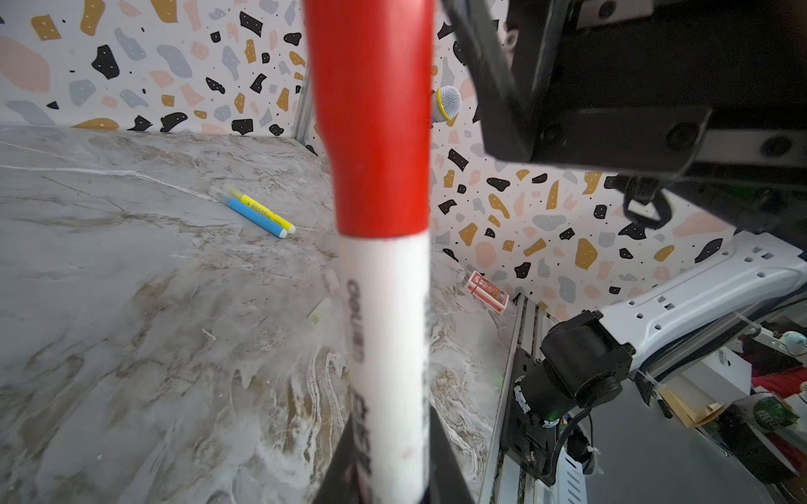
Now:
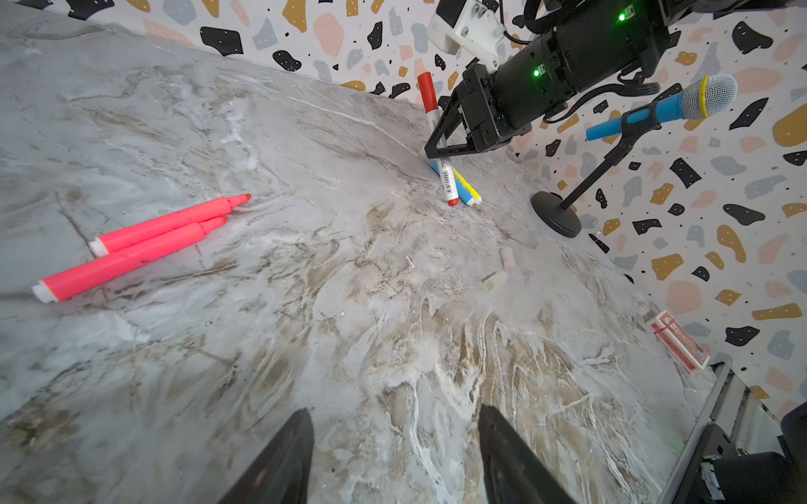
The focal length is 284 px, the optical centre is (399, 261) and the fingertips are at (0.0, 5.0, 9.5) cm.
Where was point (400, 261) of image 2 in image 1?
[193, 339]
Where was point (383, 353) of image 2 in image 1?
[177, 475]
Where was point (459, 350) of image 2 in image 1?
[286, 411]
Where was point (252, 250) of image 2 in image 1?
out of view
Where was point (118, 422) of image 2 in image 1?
out of view
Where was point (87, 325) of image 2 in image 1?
out of view
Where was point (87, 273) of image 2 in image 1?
out of view
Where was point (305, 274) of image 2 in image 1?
[15, 432]
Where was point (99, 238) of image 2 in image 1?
out of view
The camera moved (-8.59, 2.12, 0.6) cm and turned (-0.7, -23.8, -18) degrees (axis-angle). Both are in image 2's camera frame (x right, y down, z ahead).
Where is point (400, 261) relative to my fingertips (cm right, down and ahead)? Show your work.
In image 1: (193, 339)
Lens distortion: small
Without the rotation = (193, 339) rotated by (0.7, 23.8, 18) degrees = (326, 283)
Disparity in x = 326 - 400 = -74 px
Pixels from centre = 326 - 399 = -73 px
Depth = (focal length × move right - pixels from centre × move ahead) / disparity = (284 × (-8.59) - (-73) × 0.6) / (-74) = (-2439.56 - (-43.8)) / (-74) = -2395.76 / (-74) = 32.4 cm
Right of the camera = (x - centre x) × depth / focal length = (400 - 399) × 32.4 / 284 = 0.1 cm
Down from the camera = (y - centre y) × depth / focal length = (261 - 261) × 32.4 / 284 = 0.0 cm
Offset = (right, down, depth) - fingertips = (0.1, 0.0, 32.4) - (0.0, 5.0, 9.5) = (0.1, -5.0, 22.9) cm
Would closing now pinch that exact spot? no
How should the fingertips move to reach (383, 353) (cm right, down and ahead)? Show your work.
In image 1: (177, 475)
Lens distortion: small
Without the rotation = (177, 475) rotated by (0.7, 23.8, 18) degrees = (287, 379)
Disparity in x = 287 - 383 = -96 px
Pixels from centre = 287 - 399 = -112 px
Depth = (focal length × move right - pixels from centre × move ahead) / disparity = (284 × (-8.59) - (-112) × 0.6) / (-96) = (-2439.56 - (-67.2)) / (-96) = -2372.36 / (-96) = 24.7 cm
Right of the camera ≈ -1.4 cm
Down from the camera ≈ 7.5 cm
Offset = (right, down, depth) - fingertips = (-1.4, 7.5, 24.7) - (0.0, 5.0, 9.5) = (-1.4, 2.5, 15.2) cm
Would closing now pinch that exact spot? no
